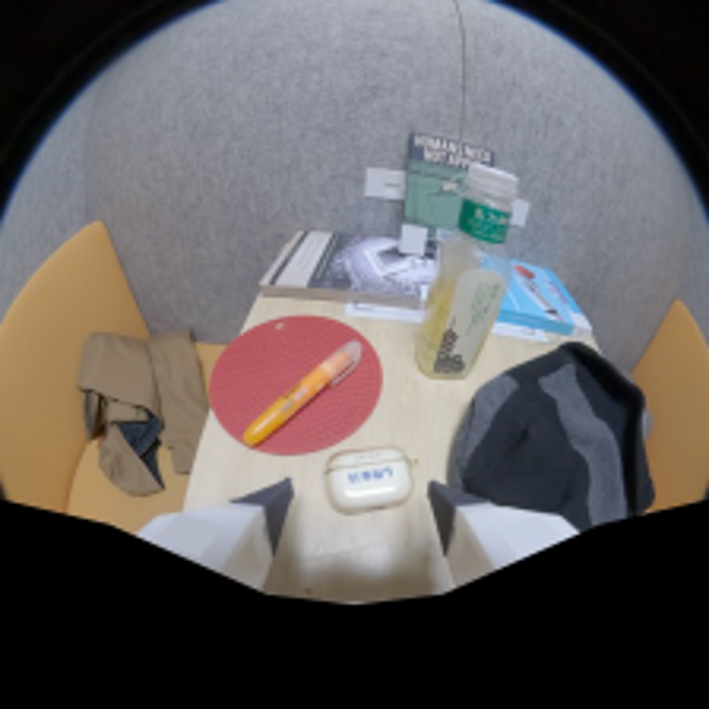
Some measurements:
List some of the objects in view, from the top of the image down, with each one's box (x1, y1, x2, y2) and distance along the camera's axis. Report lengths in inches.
- green book: [405, 133, 494, 237]; 14.5 in
- plastic bottle: [415, 161, 519, 380]; 8.0 in
- gray book: [260, 231, 437, 307]; 15.1 in
- blue box: [497, 260, 582, 336]; 14.4 in
- red round mat: [209, 317, 383, 456]; 11.2 in
- orange marker: [244, 342, 361, 446]; 10.1 in
- white earbud case: [326, 446, 411, 513]; 6.9 in

